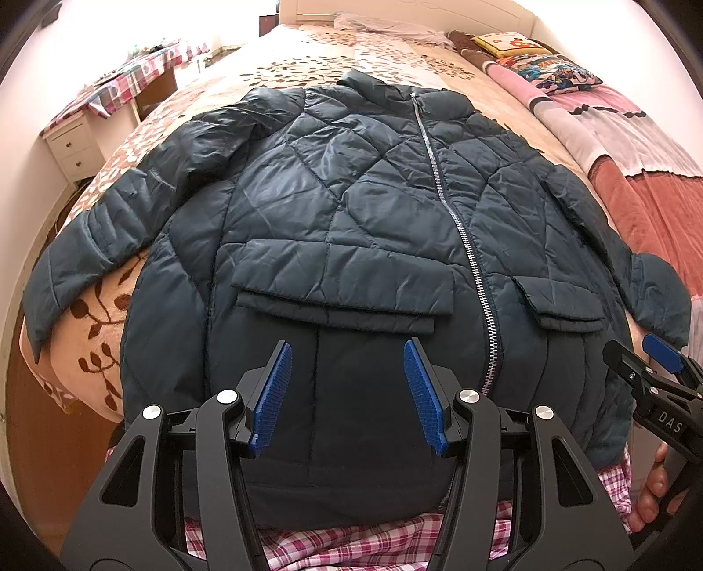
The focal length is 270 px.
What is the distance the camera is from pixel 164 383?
0.134 m

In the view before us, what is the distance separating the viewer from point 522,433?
0.056m

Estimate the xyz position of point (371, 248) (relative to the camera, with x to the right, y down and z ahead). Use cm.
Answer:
(1.6, -2.3, 18.5)

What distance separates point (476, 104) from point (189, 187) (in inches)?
25.56

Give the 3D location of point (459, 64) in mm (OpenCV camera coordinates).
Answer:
(469, -908, 776)

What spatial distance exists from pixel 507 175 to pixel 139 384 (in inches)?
17.83

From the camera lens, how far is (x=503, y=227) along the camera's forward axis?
0.769 feet

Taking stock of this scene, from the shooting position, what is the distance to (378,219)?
0.205 m

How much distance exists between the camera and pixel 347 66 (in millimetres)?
533

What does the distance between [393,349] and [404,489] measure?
3.99 inches

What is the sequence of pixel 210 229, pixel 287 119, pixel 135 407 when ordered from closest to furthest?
pixel 135 407 < pixel 210 229 < pixel 287 119

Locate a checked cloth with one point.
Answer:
(128, 79)

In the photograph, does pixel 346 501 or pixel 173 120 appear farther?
pixel 173 120

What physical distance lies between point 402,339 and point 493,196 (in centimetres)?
22.2

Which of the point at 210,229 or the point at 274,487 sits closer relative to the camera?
the point at 274,487

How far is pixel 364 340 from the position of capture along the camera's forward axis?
162mm

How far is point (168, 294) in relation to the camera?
159mm

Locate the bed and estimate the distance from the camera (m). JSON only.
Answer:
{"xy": [308, 58], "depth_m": 0.575}

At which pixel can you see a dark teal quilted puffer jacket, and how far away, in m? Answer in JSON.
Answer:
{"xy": [334, 210], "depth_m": 0.209}

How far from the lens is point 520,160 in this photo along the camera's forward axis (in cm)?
34.0
